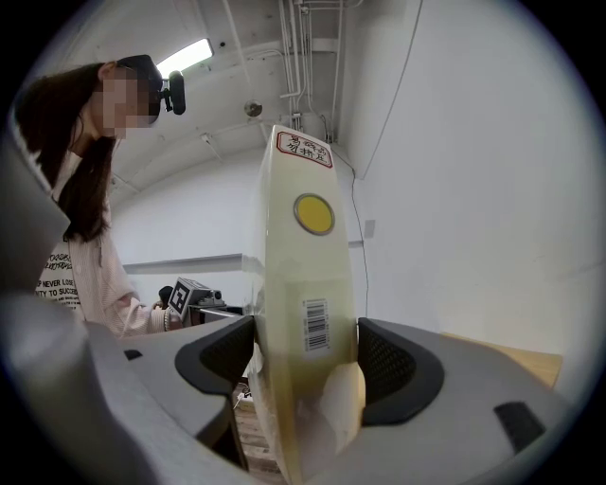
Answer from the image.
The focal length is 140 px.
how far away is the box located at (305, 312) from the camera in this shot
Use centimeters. Looks like 8.4 centimeters.
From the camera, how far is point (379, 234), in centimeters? Roughly 116.8 centimeters from the viewpoint.
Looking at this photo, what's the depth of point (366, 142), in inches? Roughly 43.3 inches.
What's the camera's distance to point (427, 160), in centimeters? Close to 53.6 centimeters.
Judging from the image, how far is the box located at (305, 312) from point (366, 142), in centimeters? That's roughly 151.3 centimeters.
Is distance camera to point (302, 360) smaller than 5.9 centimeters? no
